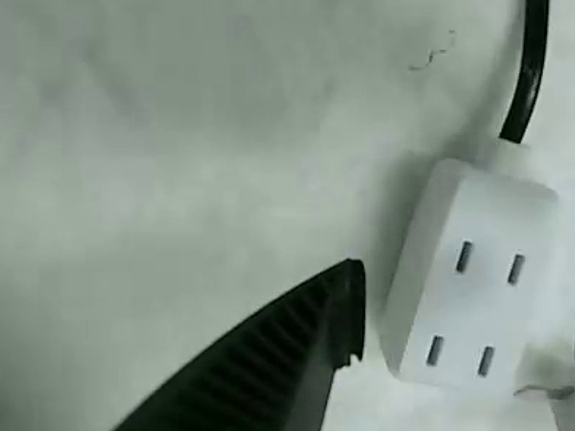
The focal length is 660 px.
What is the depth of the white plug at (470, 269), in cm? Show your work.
Actual span ≈ 6.5 cm
Opposite edges: (439, 384), (506, 143)
Span in the image = √((506 - 439)² + (384 - 143)²) = 250 px
Depth = focal length · actual span / span in the image = 660 · 6.5 / 250 = 17.2 cm
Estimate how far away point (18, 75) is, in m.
0.160
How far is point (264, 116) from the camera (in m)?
0.170
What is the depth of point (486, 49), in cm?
17.6
